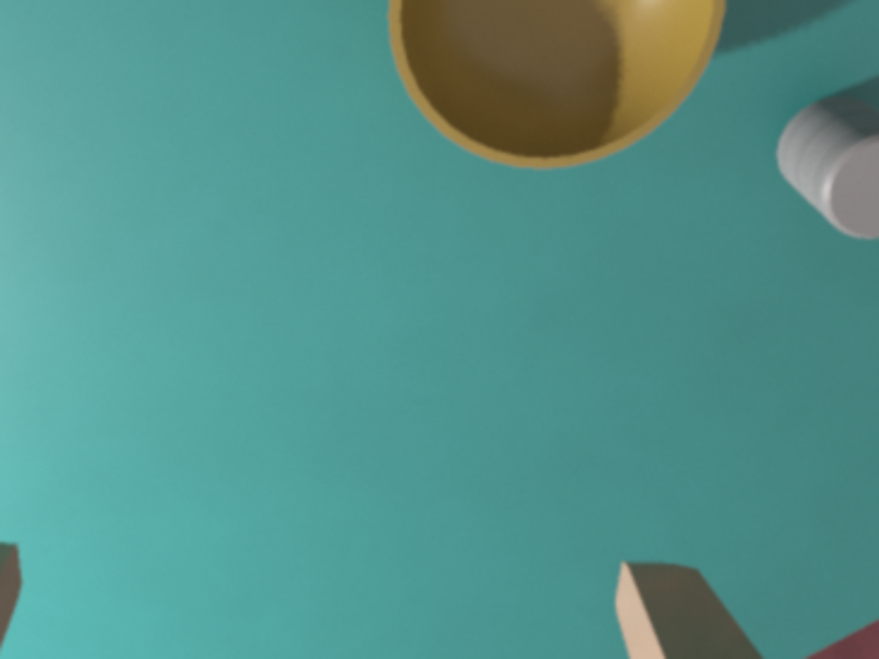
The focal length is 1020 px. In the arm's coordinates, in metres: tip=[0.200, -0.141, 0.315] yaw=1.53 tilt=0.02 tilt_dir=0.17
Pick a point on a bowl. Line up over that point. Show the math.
Bowl: pixel (557, 1)
Spot straight below the gripper: (332, 18)
Error right in the picture ≈ 0.064 m
Error up in the picture ≈ 0.008 m
Picture right, in the arm's axes = (cos(yaw), sin(yaw)) = (cos(1.53), sin(1.53)) = (0.041, 0.999)
Picture up, in the arm's axes = (-sin(yaw), cos(yaw)) = (-0.999, 0.041)
Move = error right × picture right + error up × picture up = 0.064 × (0.041, 0.999) + 0.008 × (-0.999, 0.041) = (-0.005, 0.064) m
Target = tip + move = (0.200, -0.141) + (-0.005, 0.064) = (0.195, -0.077) m
Distance to move = √((-0.005)² + 0.064²) = 0.064 m
Already lined up (within 0.02 m)? 0.064 ≥ 0.02, so no
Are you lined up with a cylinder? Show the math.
Cylinder: pixel (858, 168)
Spot straight below the gripper: (332, 18)
Error right in the picture ≈ 0.142 m
Error up in the picture ≈ -0.028 m
Picture right, in the arm's axes = (cos(yaw), sin(yaw)) = (cos(1.53), sin(1.53)) = (0.041, 0.999)
Picture up, in the arm's axes = (-sin(yaw), cos(yaw)) = (-0.999, 0.041)
Move = error right × picture right + error up × picture up = 0.142 × (0.041, 0.999) + (-0.028) × (-0.999, 0.041) = (0.034, 0.141) m
Target = tip + move = (0.200, -0.141) + (0.034, 0.141) = (0.234, 0.000) m
Distance to move = √(0.034² + 0.141²) = 0.145 m
Lined up (within 0.02 m)? 0.145 ≥ 0.02, so no
